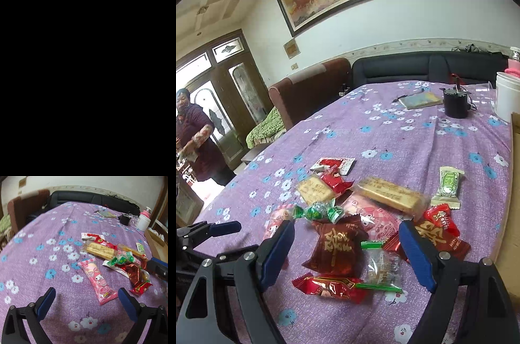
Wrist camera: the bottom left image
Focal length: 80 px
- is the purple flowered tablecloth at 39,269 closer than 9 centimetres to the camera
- No.
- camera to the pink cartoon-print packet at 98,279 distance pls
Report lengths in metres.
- Depth: 0.145 metres.
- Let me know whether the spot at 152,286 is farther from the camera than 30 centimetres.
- No.
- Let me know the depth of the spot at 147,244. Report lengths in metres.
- 0.293 metres, roughly.
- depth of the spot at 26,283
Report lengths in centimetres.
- The depth is 12.2 centimetres.
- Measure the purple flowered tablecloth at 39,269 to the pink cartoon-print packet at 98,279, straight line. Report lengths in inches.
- Close to 4.9 inches.
